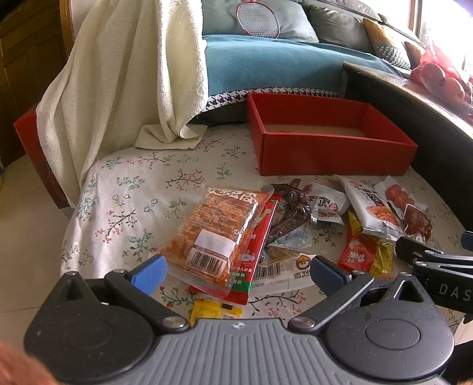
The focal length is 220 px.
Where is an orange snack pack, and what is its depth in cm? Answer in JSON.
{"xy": [202, 251], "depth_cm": 19.8}
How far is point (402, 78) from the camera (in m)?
0.478
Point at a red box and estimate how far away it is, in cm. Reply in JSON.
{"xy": [329, 143], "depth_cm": 28.0}
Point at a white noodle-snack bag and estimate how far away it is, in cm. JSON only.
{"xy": [378, 221], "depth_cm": 19.8}
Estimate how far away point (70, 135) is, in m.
0.309
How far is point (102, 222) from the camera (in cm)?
24.4
